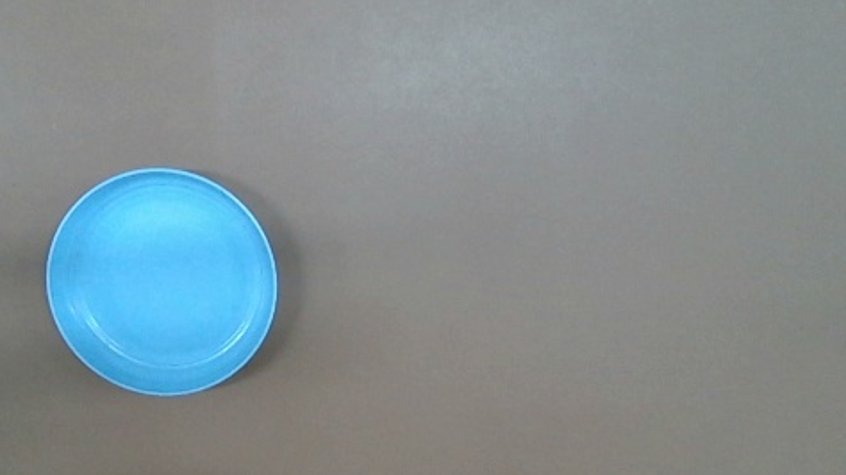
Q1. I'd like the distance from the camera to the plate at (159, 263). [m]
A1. 0.597 metres.

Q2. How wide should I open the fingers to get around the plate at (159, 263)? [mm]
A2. 195 millimetres.

